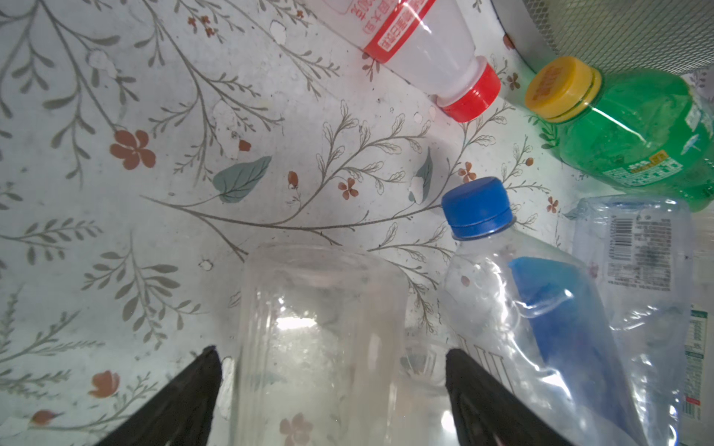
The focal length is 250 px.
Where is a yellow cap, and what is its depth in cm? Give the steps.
Pixel: (563, 89)
Endpoints: (538, 73), (587, 106)
Size in pixels = sqrt((587 - 538)**2 + (106 - 73)**2) = 59 px
Real size ~ 3.3 cm
Depth = focal length * real size / size in pixels = 250 * 3.3 / 59 = 14.0 cm
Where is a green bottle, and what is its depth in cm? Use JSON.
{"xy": [628, 126], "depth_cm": 14.4}
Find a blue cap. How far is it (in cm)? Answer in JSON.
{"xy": [477, 205], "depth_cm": 12.3}
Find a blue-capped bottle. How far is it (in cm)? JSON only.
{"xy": [521, 305], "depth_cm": 11.4}
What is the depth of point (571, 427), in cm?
11.0
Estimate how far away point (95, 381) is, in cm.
11.6
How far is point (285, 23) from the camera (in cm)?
13.6
